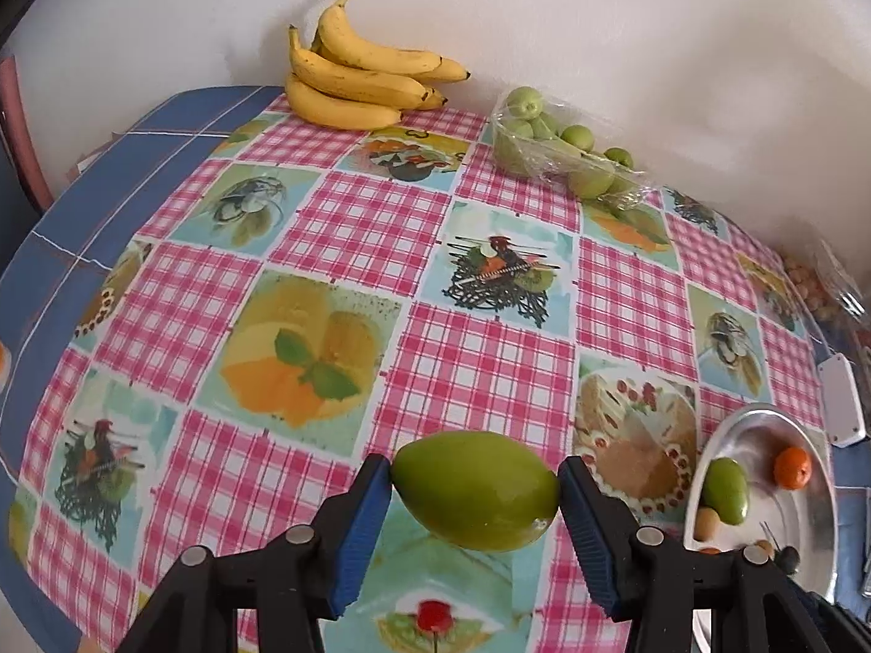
Grasp planning: width of the green mango?
approx. 50 millimeters
If I'm looking through this camera, how far away is the green mango?
approx. 100 millimeters
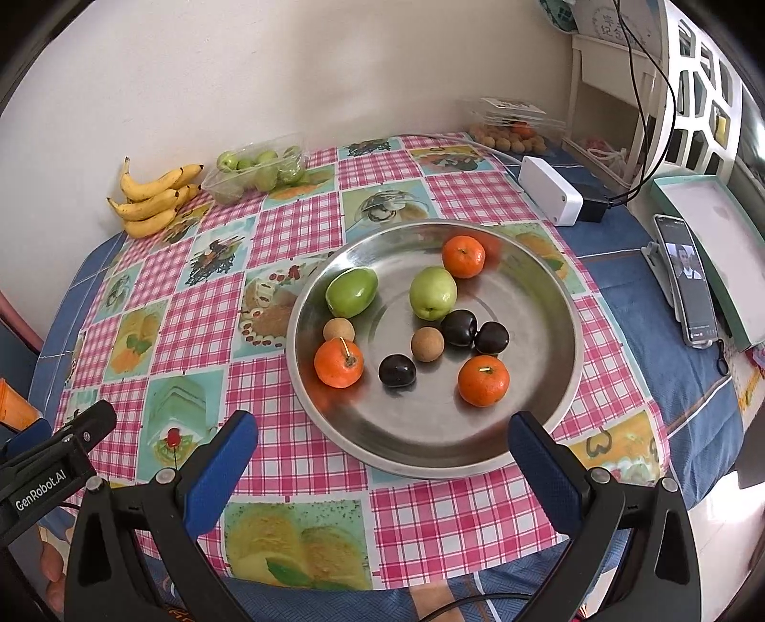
Grasp planning: width of the dark plum?
approx. 28 millimeters
If I'm looking through this camera, how far away is the tangerine?
approx. 185 millimeters
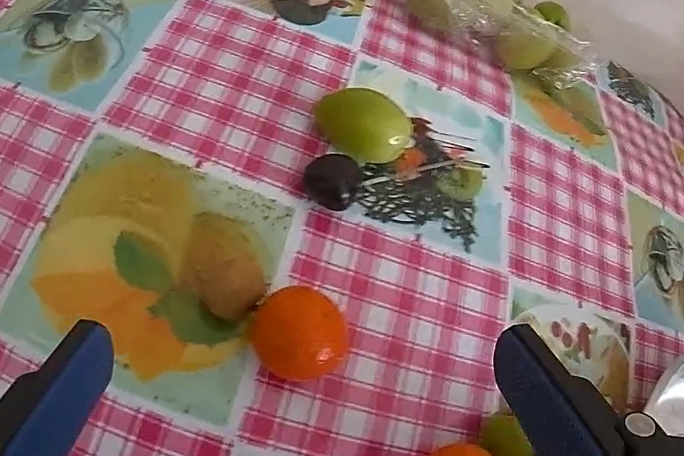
Grasp planning: width of the orange?
approx. 39 millimeters
If I'm looking through this camera, how far away is the green fruit?
approx. 240 millimeters
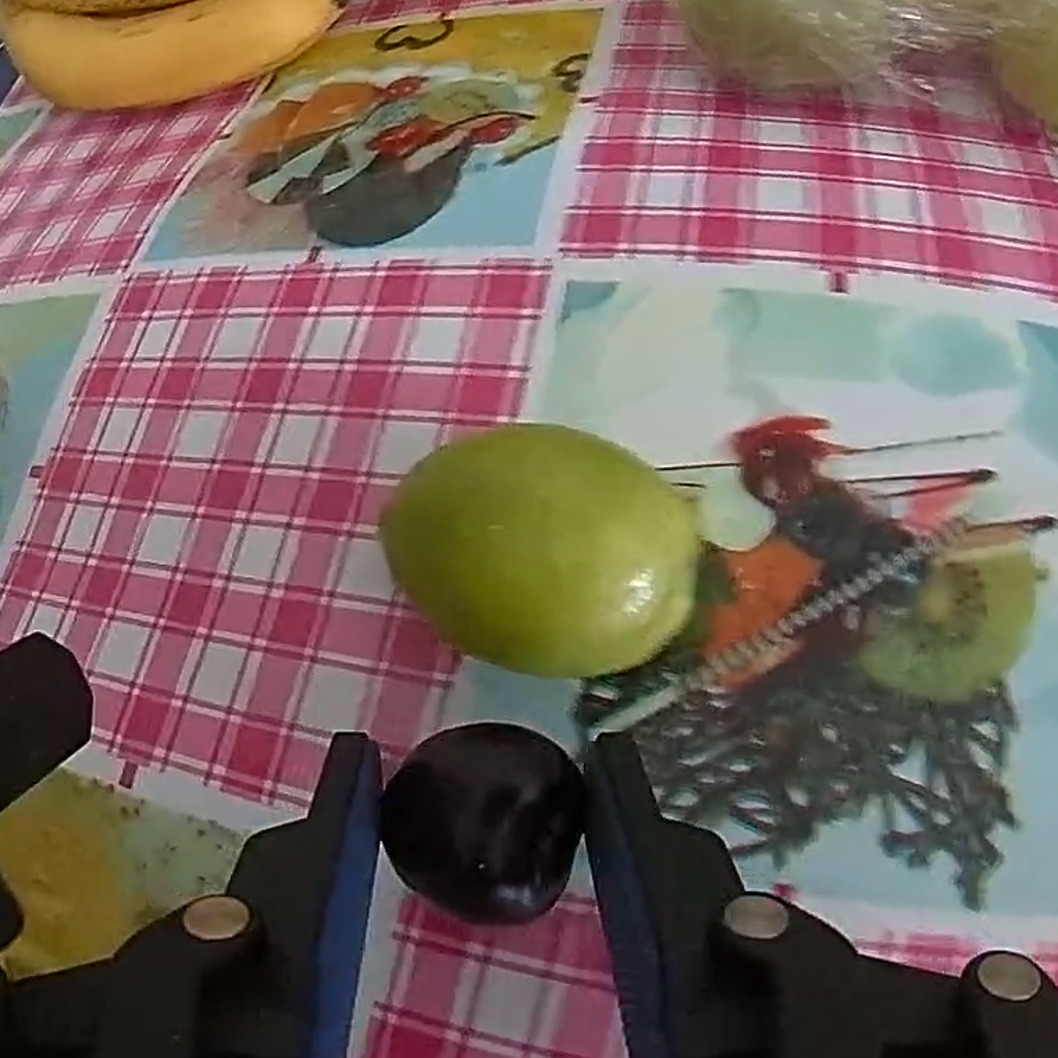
Grasp planning: width of the small dark plum?
approx. 28 millimeters
If I'm looking through this camera, how far away is the checked tablecloth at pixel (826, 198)?
approx. 169 millimeters
